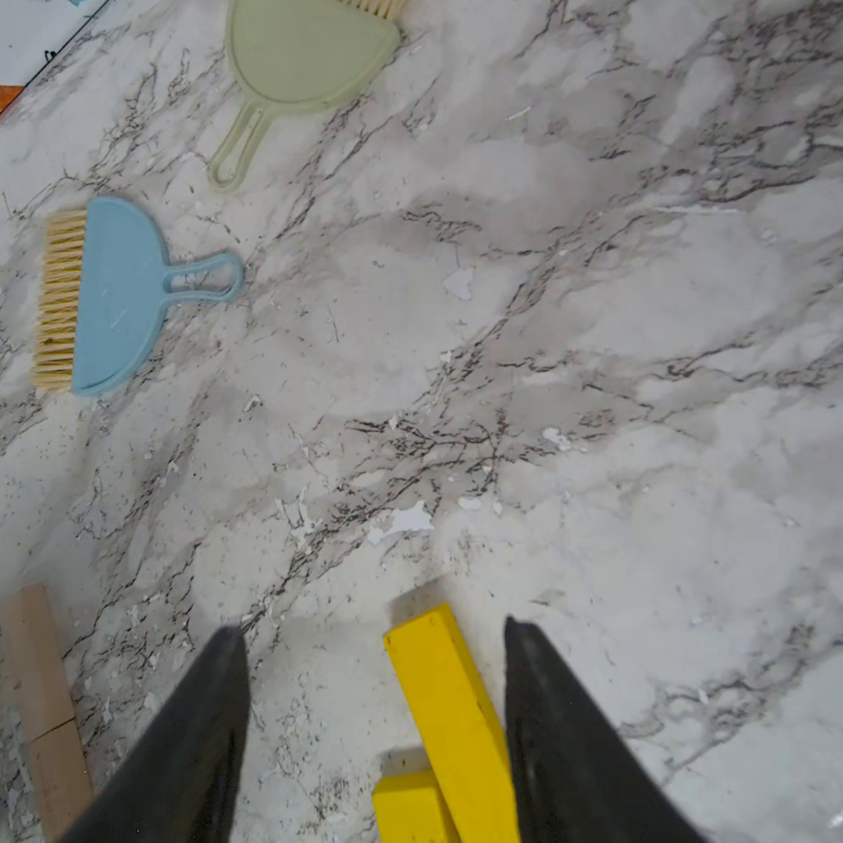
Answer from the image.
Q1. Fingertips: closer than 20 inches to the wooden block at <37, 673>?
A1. Yes

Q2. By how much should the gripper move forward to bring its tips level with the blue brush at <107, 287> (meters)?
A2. That'd be 0.263 meters.

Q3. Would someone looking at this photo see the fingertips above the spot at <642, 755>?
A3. Yes.

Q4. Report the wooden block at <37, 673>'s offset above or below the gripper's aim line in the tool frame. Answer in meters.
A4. The up/down move of the end effector in its own frame that lines it up with the wooden block at <37, 673> is 0.206 meters down.

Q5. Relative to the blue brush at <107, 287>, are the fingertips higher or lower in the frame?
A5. In the frame, the fingertips appear lower than the blue brush at <107, 287>.

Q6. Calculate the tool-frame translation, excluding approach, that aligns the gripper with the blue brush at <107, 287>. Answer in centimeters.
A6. The sideways and vertical offset from the gripper's axis to the blue brush at <107, 287> is 16.2 centimeters to the left and 3.6 centimeters down.

